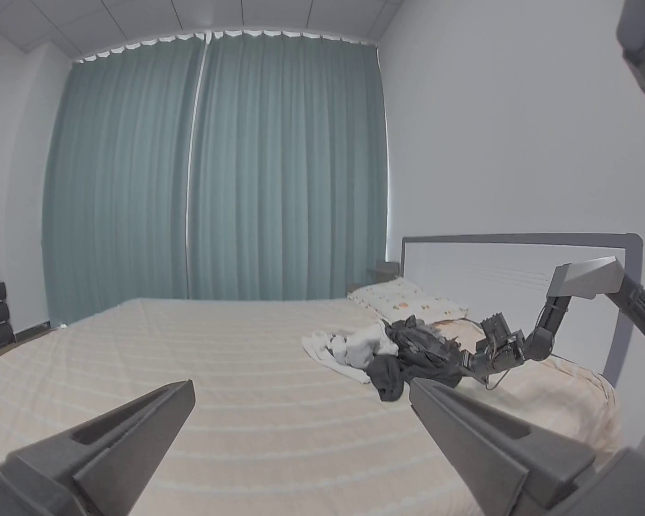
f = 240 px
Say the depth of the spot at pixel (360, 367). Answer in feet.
2.2
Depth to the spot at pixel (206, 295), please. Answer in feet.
5.9
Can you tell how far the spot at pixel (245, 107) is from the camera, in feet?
5.8
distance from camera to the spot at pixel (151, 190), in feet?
5.3
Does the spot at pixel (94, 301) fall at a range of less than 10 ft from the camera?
Yep.
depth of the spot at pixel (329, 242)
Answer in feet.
6.6
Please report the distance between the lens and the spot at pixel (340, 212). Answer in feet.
6.6
